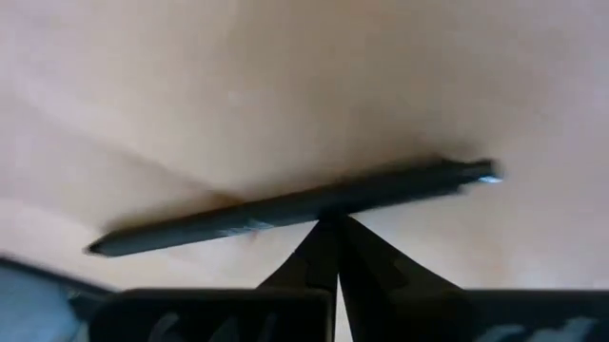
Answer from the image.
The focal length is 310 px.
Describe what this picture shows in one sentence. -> A blurry close-up shows a slim, dark, pen-like object on a pale surface, with black gripper parts at the bottom edge.
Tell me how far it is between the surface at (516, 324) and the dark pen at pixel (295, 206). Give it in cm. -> The 3D distance between the surface at (516, 324) and the dark pen at pixel (295, 206) comes to 6.9 cm.
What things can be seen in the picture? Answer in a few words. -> Dark pen-like object, pale surface, black gripper
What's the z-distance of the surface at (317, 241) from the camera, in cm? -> From the look of it, the surface at (317, 241) is 8.1 cm from the camera.
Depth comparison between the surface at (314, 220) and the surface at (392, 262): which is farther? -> Depth comparison of the surface at (314, 220) and the surface at (392, 262): the farther is the surface at (314, 220).
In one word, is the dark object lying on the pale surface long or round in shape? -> Long
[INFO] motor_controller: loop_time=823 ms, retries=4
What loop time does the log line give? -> 823 ms
